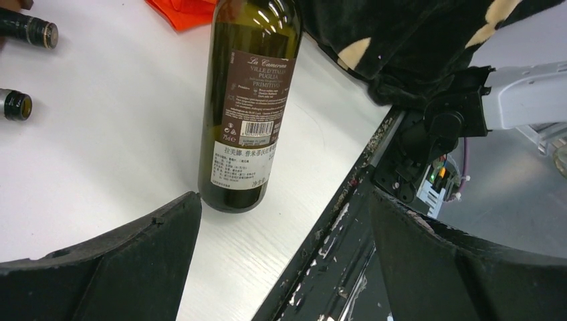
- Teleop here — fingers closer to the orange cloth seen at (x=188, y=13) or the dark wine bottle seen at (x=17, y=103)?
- The dark wine bottle
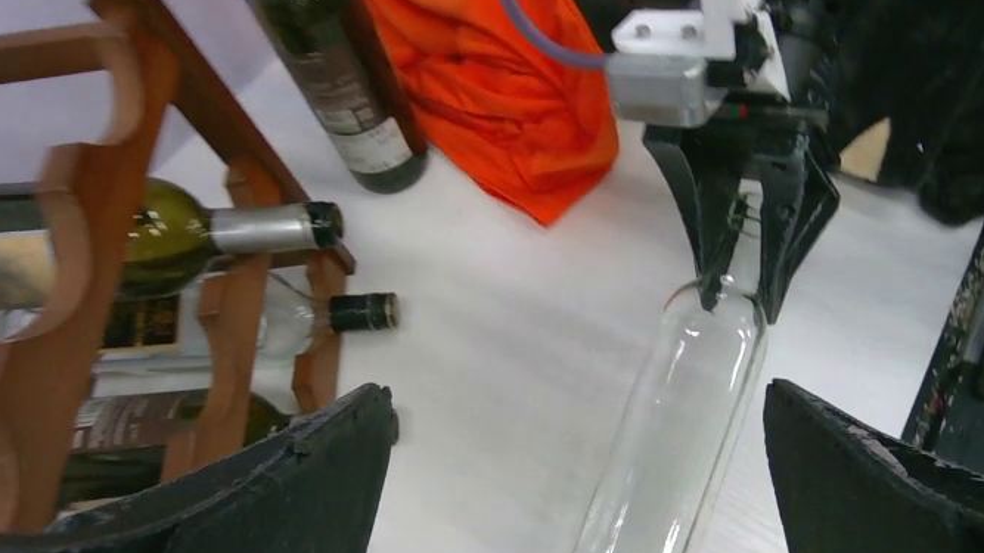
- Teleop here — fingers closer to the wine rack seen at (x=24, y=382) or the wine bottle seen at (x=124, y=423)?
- The wine rack
